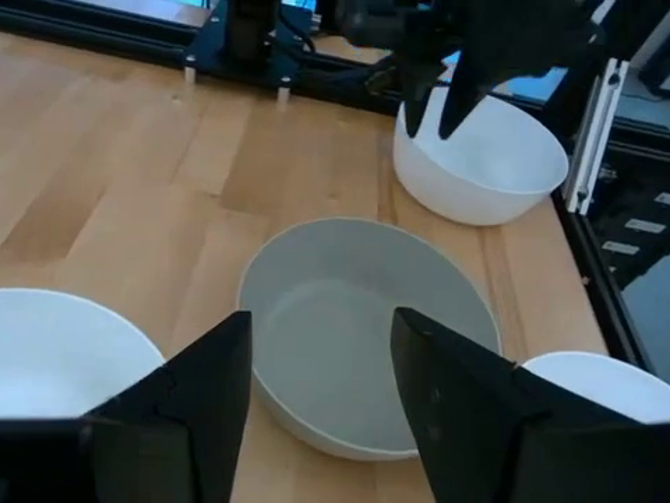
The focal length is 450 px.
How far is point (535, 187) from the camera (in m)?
0.415
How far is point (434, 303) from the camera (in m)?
0.323
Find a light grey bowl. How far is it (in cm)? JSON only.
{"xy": [344, 270], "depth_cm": 33.4}
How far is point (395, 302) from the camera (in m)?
0.336
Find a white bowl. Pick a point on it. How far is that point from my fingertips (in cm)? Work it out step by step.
Where the fingertips would meet: at (319, 334), depth: about 11.0 cm
White bowl: at (499, 168), depth: about 46.0 cm
Ahead = object depth - fingertip depth = 46.0 - 11.0 = 35.0 cm
Right of the fingertips: about 21.6 cm
Down from the fingertips: about -10.8 cm
Distance = sqrt(ahead^2 + right^2 + down^2) = sqrt(35.0^2 + 21.6^2 + (-10.8)^2) = 42.5 cm
